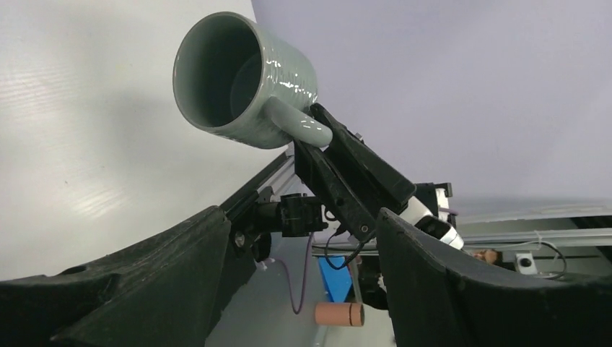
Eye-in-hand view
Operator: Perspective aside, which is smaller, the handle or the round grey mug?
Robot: the handle
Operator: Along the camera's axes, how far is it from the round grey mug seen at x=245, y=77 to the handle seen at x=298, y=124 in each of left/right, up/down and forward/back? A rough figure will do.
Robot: right: 5 cm, down: 6 cm, back: 7 cm
